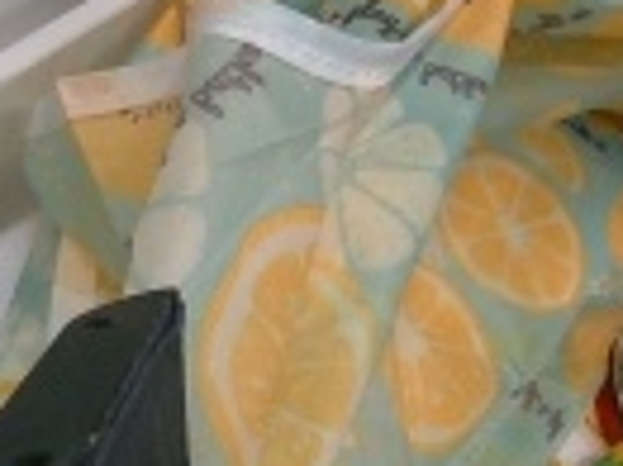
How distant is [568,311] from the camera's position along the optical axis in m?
0.26

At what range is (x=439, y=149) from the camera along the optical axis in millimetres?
185

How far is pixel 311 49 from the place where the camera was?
154 millimetres

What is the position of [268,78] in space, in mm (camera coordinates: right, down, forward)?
(-6, -21, 150)

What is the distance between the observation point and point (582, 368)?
25.1 cm

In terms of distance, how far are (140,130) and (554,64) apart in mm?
136

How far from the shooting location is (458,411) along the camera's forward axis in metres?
0.23

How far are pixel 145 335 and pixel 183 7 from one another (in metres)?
0.13

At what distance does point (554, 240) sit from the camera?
10.89 inches

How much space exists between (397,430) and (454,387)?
2.78 inches

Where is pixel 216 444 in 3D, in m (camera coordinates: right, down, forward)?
(-0.012, 0.027, 0.129)

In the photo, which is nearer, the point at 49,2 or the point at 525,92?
the point at 49,2

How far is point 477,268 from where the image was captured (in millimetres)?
257

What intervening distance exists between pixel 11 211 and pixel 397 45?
3.37 inches

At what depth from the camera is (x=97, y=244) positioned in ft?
0.57

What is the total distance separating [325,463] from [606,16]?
0.453 feet

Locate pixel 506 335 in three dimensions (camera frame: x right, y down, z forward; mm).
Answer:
(48, 25, 250)

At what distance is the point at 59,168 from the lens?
0.18 meters

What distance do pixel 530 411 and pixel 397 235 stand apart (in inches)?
3.43
